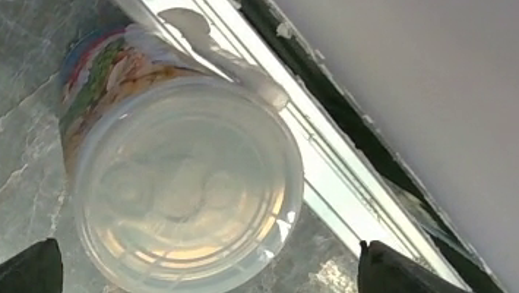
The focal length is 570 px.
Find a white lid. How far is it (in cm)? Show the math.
Position in the image: (187, 186)
Endpoints: (81, 240), (293, 140)
Size in pixels = sqrt((293 - 81)^2 + (240 - 140)^2) = 234 px
True size: about 6.4 cm
Depth = focal length * true size / size in pixels = 570 * 6.4 / 234 = 15.6 cm
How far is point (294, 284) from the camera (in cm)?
36.3
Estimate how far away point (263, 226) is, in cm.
16.9
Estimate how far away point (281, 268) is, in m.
0.356
